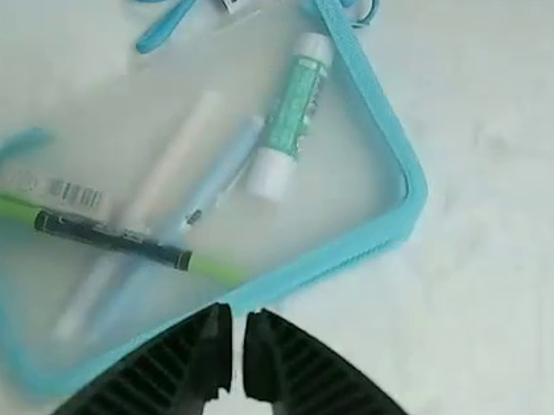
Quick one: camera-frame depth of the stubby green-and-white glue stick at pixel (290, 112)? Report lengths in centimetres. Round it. It's about 30 cm away.
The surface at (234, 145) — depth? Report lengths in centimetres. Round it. Around 30 cm.
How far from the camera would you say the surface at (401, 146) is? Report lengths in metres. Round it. Its depth is about 0.29 m.
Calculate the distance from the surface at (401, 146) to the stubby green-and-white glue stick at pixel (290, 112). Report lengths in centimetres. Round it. ~6 cm
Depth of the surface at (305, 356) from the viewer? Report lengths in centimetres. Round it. Roughly 11 cm from the viewpoint.
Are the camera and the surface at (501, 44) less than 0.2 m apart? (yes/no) no
